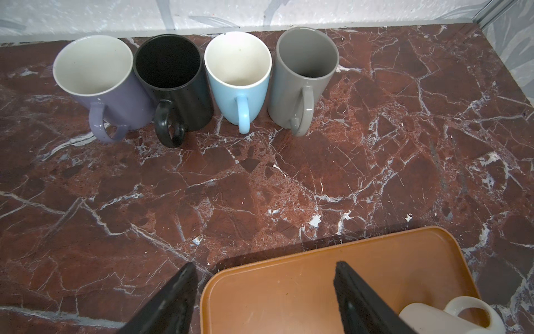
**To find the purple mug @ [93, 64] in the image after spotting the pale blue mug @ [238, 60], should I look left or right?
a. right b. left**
b.

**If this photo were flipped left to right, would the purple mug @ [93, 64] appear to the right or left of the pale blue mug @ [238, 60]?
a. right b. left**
a.

